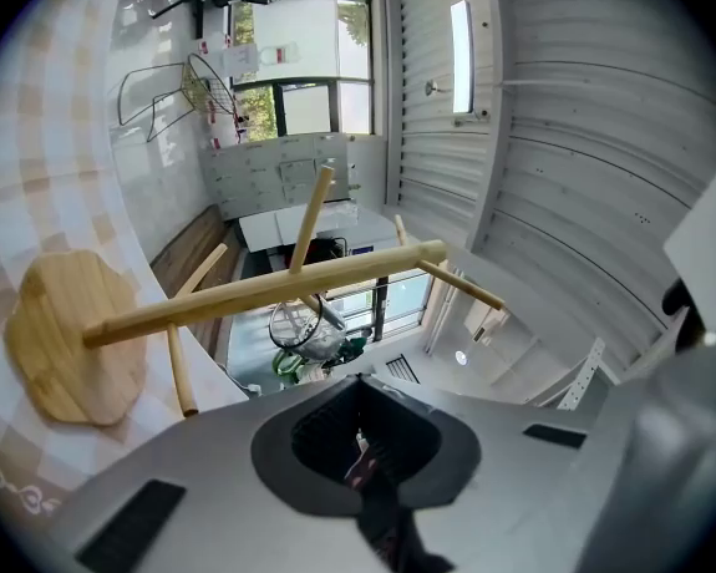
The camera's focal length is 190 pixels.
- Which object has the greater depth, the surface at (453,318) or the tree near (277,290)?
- The surface at (453,318) is more distant.
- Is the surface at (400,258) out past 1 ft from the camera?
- nope
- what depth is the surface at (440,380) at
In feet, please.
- Depth: 20.6 ft.
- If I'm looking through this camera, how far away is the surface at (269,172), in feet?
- 6.5 ft, roughly.
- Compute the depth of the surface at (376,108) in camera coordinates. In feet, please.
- Maybe 7.8 ft.
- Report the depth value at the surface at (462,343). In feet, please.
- 20.2 ft from the camera.
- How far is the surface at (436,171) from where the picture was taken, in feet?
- Looks like 7.2 ft.
